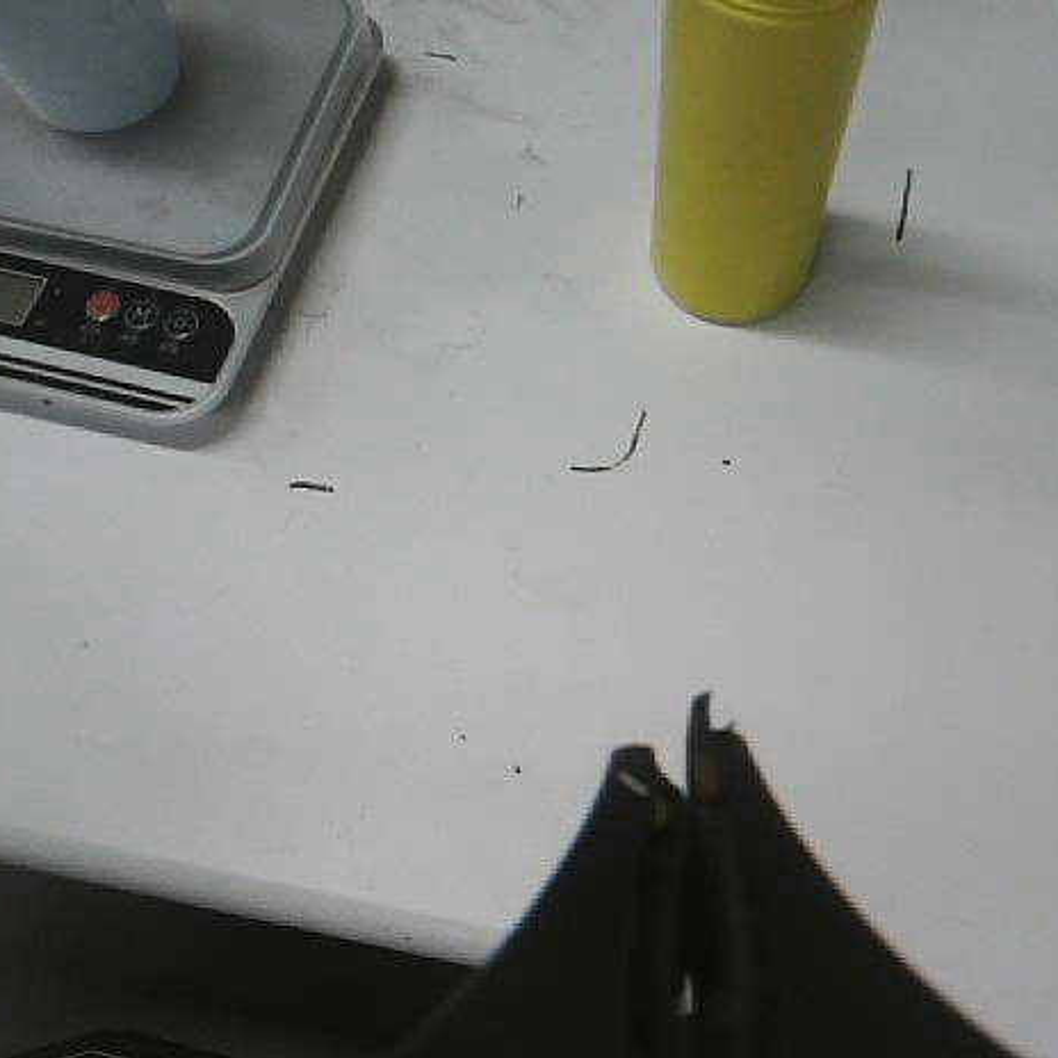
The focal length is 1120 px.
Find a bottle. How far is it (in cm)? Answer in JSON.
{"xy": [762, 74], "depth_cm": 33.8}
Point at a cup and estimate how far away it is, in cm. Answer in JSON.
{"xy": [92, 67], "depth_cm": 38.1}
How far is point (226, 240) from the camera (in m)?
0.398
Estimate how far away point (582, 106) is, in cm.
48.3
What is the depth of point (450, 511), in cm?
39.6
